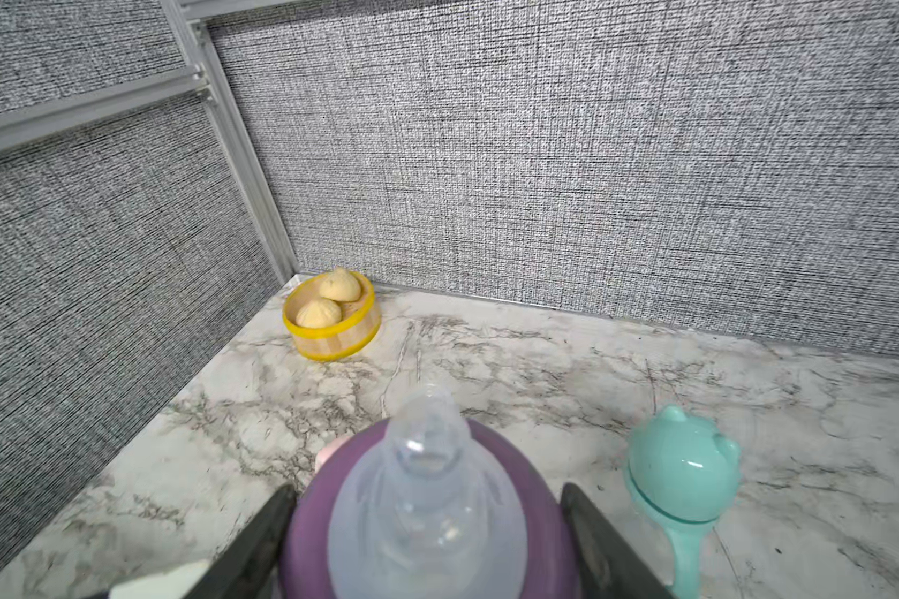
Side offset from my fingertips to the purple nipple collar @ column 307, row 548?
Around 2.7 cm left.

